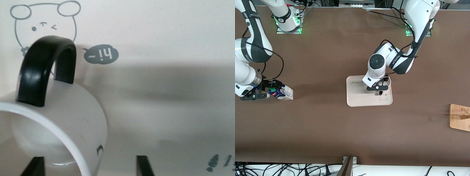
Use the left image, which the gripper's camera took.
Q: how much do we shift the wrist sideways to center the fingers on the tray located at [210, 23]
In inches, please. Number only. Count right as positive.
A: 3.5
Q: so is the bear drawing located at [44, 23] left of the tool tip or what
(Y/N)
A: Y.
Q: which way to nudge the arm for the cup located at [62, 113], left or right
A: left
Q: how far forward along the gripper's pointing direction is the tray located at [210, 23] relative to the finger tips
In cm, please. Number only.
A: 1.8
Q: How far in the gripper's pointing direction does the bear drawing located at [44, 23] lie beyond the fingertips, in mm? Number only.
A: 33
